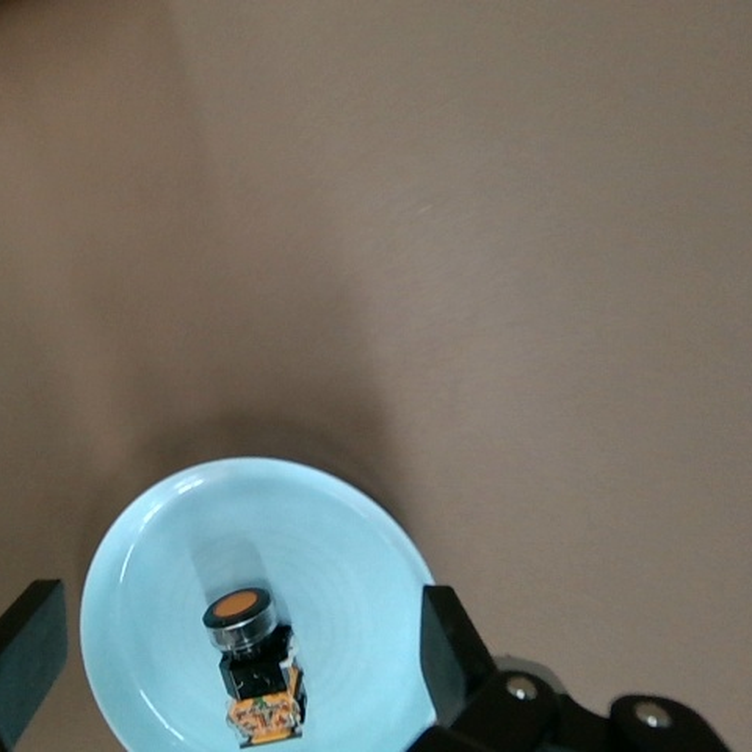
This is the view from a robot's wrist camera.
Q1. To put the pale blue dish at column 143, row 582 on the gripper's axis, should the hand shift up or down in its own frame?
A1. Down

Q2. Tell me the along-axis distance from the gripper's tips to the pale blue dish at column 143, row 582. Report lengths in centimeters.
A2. About 14.7 centimeters

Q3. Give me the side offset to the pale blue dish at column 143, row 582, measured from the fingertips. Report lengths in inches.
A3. 2.5 inches to the left

